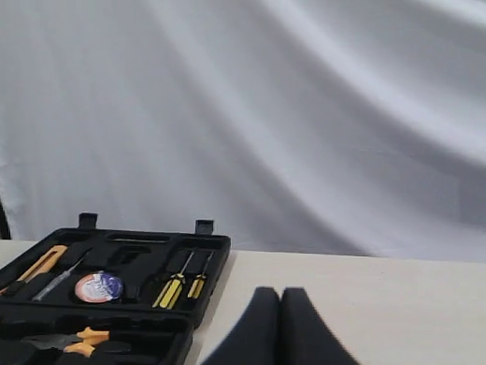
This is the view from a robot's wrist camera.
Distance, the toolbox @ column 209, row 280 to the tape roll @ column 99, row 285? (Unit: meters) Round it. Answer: 0.13 meters
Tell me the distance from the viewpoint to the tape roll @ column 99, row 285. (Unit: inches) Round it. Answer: 22 inches
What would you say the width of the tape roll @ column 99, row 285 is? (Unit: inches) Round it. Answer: 2 inches
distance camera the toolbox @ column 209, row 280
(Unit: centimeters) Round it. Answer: 59 centimeters
